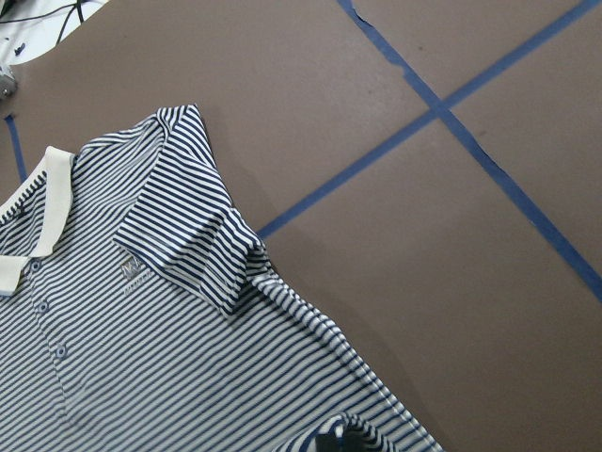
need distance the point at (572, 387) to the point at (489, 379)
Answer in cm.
4.6cm.
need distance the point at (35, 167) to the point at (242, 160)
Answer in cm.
27.6cm.
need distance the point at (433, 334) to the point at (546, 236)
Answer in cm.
9.9cm.
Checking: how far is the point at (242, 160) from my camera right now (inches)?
15.7in.
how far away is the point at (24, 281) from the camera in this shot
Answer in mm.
445mm.
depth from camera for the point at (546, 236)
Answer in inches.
11.3in.
